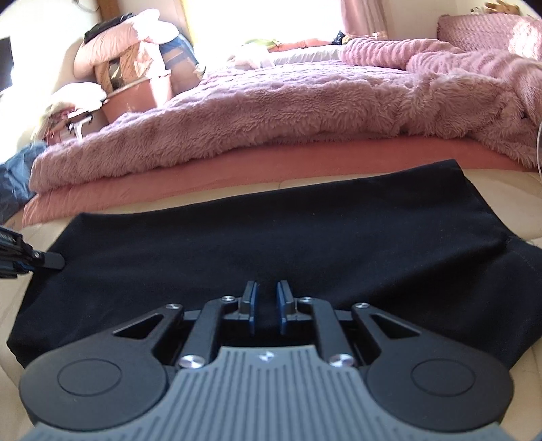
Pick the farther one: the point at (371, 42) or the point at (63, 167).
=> The point at (371, 42) lies farther out.
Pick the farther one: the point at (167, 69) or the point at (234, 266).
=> The point at (167, 69) lies farther out.
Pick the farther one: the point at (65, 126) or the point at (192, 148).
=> The point at (65, 126) lies farther out.
